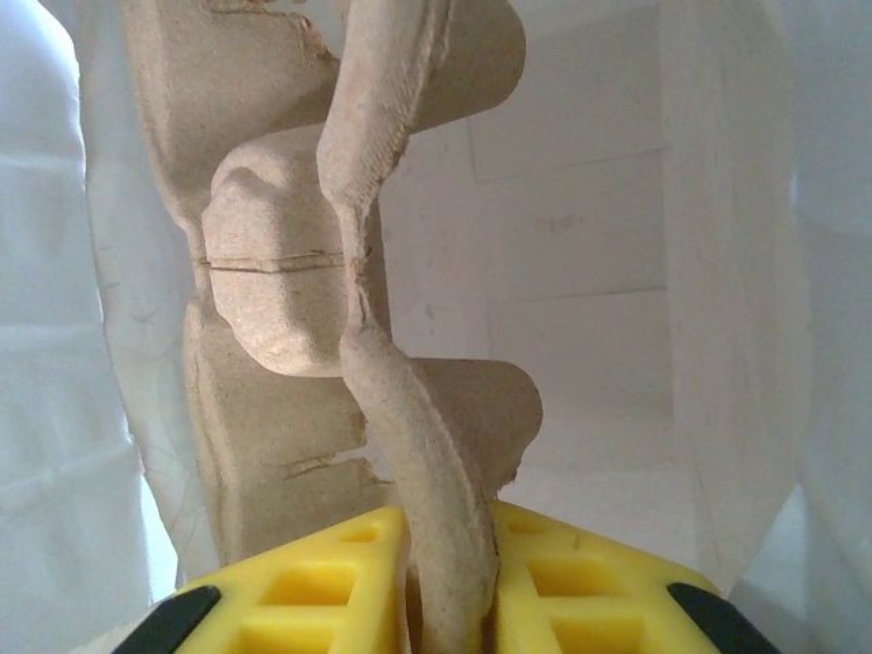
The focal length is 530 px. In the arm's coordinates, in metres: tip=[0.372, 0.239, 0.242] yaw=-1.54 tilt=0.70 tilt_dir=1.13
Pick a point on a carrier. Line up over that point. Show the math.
Carrier: pixel (314, 273)
Going straight down, the gripper lands at: (702, 344)
Error right in the picture ~ -0.021 m
Error up in the picture ~ 0.046 m
Picture right, in the arm's axes = (cos(yaw), sin(yaw)) = (cos(-1.54), sin(-1.54)) = (0.031, -1.000)
Picture up, in the arm's axes = (-sin(yaw), cos(yaw)) = (1.000, 0.031)
Move = error right * picture right + error up * picture up = -0.021 * (0.031, -1.000) + 0.046 * (1.000, 0.031) = (0.045, 0.022) m
Target = tip + move = (0.372, 0.239) + (0.045, 0.022) = (0.417, 0.261) m
Length of the move = sqrt(0.045**2 + 0.022**2) = 0.050 m
Already lined up (within 0.02 m)? 0.050 >= 0.02, so no
